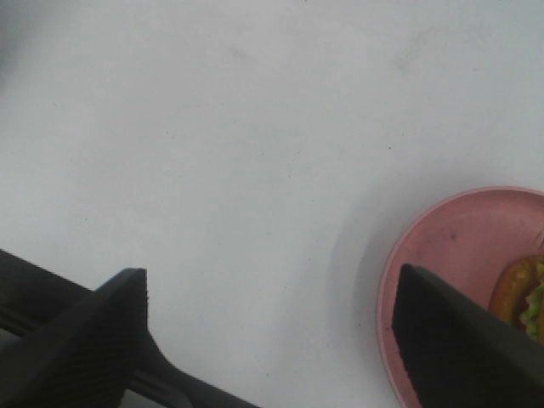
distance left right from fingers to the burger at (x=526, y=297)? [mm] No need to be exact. Right 170 mm.
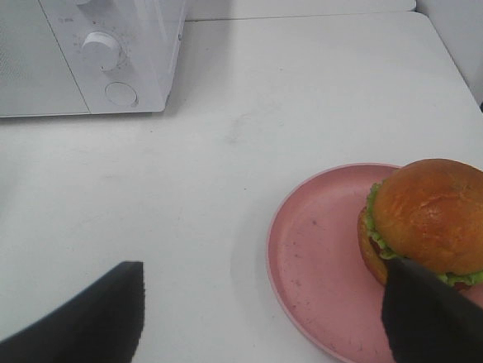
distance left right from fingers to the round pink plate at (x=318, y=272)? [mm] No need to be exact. Right 53 mm.
